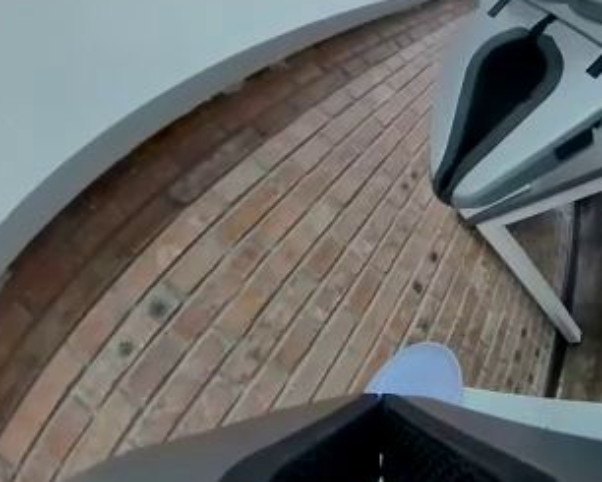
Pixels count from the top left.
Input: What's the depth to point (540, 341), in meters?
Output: Approx. 0.85m
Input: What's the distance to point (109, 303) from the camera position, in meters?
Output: Approx. 0.50m
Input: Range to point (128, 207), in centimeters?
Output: Approx. 55cm
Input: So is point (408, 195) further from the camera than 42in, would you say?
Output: No
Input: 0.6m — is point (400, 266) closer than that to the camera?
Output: No
